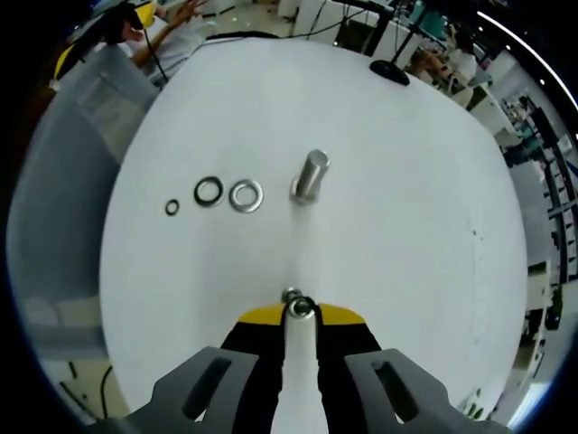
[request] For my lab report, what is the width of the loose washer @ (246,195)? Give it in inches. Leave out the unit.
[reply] 1.4
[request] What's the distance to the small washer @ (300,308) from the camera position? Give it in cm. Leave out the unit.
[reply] 11.7
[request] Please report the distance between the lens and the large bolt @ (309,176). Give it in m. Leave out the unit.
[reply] 0.152
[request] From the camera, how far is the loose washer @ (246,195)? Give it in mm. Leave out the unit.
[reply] 191
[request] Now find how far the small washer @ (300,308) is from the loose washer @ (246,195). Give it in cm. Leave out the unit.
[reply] 12.3
